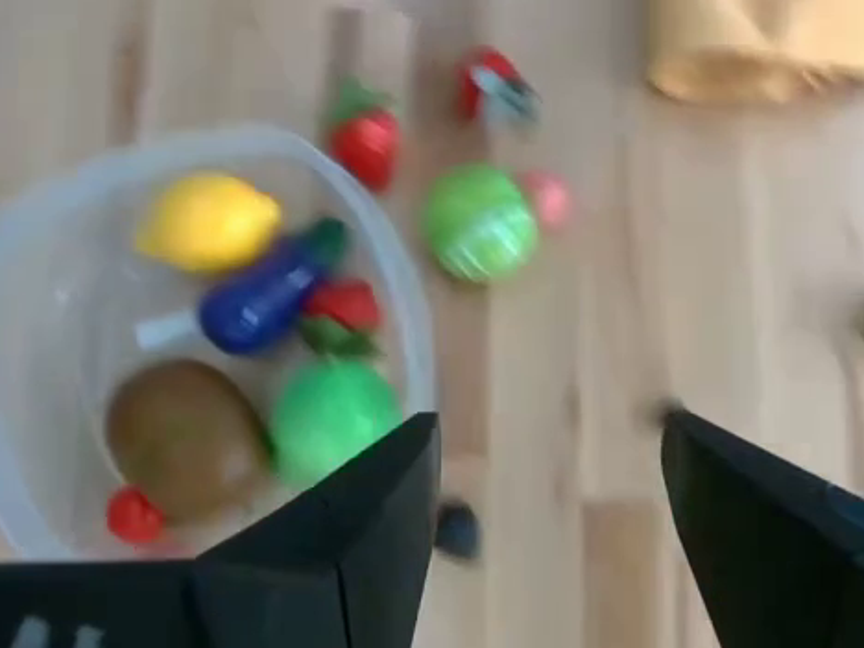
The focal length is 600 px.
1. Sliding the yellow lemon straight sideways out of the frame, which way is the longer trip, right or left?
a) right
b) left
a
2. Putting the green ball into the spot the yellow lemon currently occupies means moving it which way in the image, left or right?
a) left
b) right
a
